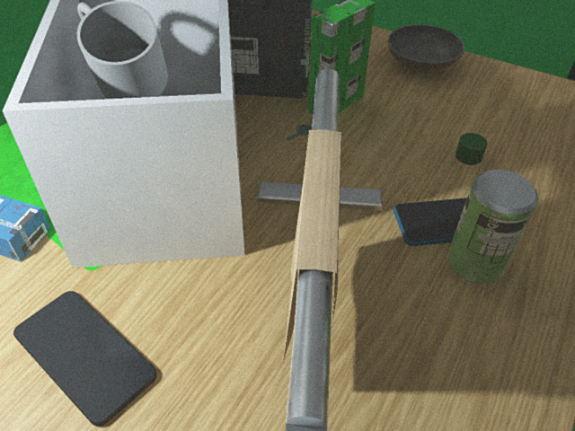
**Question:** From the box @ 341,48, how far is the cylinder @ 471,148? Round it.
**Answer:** 23 centimeters

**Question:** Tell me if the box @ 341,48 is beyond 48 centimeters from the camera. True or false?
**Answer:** True

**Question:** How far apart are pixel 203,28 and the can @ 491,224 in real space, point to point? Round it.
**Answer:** 46 centimeters

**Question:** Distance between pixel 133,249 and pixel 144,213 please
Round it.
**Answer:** 6 centimeters

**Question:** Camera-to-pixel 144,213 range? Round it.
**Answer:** 59 centimeters

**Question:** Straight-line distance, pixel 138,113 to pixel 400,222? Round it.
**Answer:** 35 centimeters

